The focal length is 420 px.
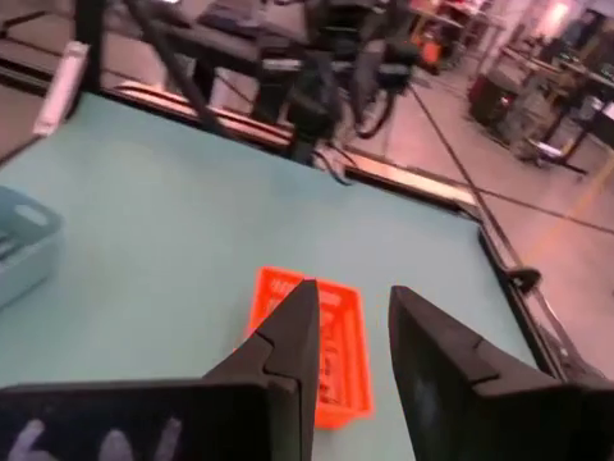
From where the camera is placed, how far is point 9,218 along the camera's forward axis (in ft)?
1.37

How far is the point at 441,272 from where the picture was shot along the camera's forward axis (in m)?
0.66

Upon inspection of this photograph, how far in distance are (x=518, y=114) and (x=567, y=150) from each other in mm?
701

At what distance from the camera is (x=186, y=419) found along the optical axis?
0.120 ft

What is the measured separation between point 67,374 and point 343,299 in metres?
0.27

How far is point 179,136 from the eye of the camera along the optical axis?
73.6cm

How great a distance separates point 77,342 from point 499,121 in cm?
516.8

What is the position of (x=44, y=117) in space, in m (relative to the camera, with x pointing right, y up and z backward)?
(-0.382, 0.165, -0.610)

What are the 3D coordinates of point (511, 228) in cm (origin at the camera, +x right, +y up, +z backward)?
(154.5, 1.5, -305.9)

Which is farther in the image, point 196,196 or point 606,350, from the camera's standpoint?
point 606,350

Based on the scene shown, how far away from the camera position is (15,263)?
1.137 ft

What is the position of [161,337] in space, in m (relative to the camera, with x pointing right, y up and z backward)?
(-0.140, -0.103, -0.403)

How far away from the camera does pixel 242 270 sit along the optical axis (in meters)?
0.51

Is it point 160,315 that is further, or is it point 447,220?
point 447,220

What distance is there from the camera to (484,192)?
3.36m

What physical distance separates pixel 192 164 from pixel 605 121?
530.9 cm

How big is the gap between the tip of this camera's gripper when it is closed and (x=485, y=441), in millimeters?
54

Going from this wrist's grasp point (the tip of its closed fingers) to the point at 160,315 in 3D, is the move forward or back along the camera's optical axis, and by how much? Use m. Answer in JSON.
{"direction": "forward", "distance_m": 0.313}

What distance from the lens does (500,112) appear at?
184.43 inches

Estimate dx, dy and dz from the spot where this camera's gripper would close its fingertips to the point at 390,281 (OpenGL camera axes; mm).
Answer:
(108, -55, -488)

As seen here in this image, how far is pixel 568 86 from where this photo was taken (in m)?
4.33

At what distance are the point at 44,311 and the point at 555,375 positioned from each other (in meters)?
0.60

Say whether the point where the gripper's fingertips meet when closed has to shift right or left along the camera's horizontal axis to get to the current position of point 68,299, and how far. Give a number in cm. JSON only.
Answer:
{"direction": "left", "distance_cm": 24.4}

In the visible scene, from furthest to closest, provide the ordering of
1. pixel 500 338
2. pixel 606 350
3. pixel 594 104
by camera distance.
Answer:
pixel 594 104, pixel 606 350, pixel 500 338

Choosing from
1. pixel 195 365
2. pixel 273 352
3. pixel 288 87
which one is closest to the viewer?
pixel 273 352

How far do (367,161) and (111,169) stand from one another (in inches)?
20.93

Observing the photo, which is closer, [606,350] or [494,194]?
[606,350]
